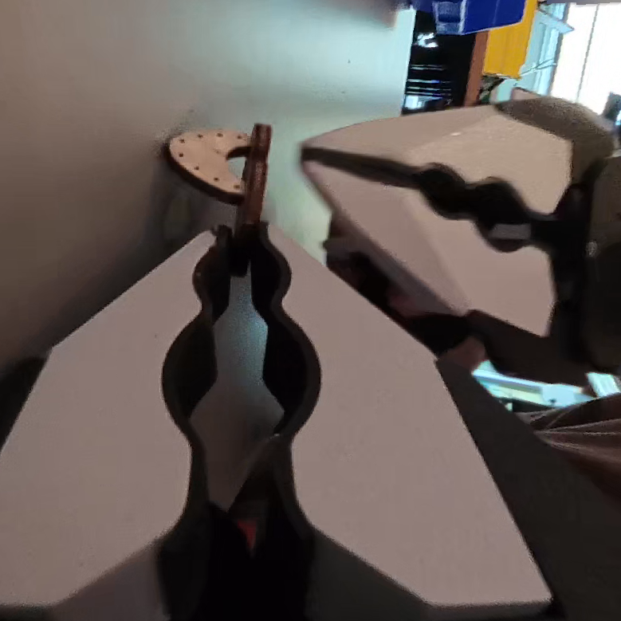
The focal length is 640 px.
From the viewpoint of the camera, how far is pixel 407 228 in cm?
16.3

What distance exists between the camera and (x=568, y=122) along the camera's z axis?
215 mm

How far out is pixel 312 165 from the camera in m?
0.15

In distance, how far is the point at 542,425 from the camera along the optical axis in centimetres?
43.0

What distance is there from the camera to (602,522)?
0.08 meters

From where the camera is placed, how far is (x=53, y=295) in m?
0.10

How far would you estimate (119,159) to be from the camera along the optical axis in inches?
4.52

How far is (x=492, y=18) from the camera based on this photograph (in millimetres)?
624

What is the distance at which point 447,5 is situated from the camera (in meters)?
0.52
